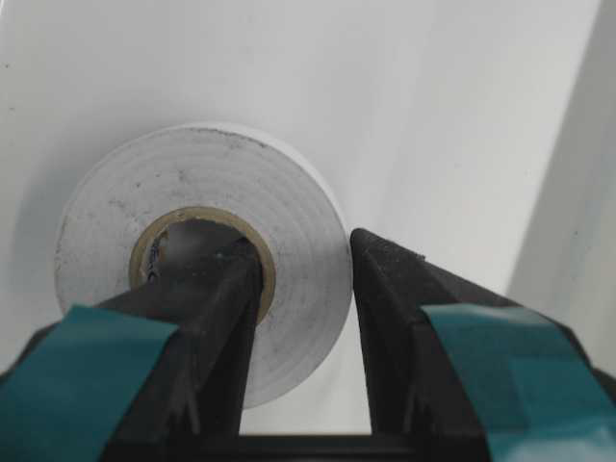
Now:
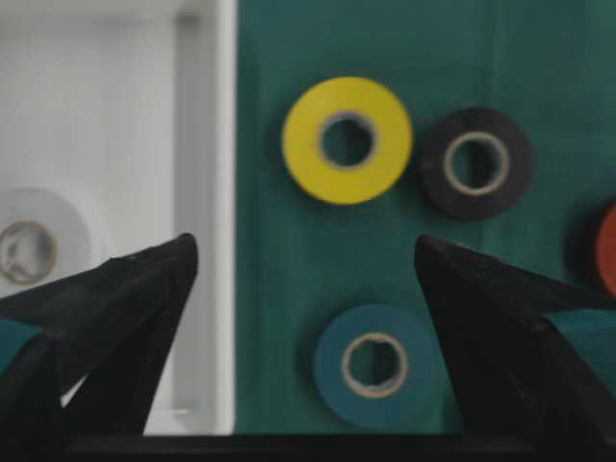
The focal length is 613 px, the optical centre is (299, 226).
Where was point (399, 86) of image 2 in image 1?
out of view
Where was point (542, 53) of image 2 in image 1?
out of view
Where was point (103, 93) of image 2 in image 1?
out of view
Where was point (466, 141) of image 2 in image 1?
out of view
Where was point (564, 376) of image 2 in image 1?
on the gripper
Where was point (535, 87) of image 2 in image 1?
out of view
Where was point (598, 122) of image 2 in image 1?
out of view
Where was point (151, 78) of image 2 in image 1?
out of view
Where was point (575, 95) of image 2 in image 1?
out of view
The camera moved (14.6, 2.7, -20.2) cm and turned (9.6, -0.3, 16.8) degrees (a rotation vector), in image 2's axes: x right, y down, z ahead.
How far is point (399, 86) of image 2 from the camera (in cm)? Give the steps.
Match in image 1: out of view, so can't triangulate
Estimated depth ~ 37.9 cm
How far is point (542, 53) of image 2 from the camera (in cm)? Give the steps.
Match in image 1: out of view, so can't triangulate
Estimated depth ~ 37.9 cm
